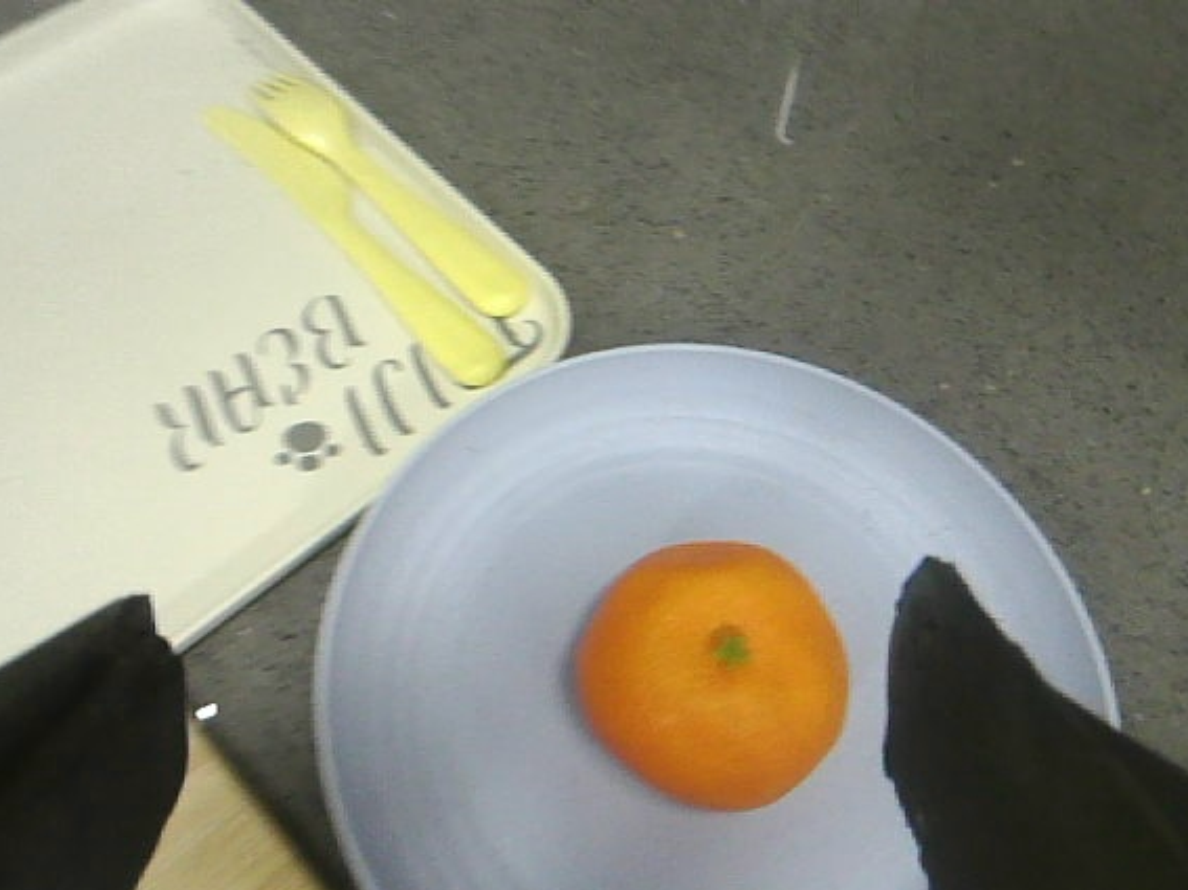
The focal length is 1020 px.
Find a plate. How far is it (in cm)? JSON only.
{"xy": [497, 836], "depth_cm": 29.2}
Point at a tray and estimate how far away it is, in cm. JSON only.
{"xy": [57, 273], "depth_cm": 38.7}
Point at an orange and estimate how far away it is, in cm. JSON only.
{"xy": [713, 673], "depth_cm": 25.5}
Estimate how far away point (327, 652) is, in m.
0.288
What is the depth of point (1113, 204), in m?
0.411
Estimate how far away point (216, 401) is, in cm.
36.0
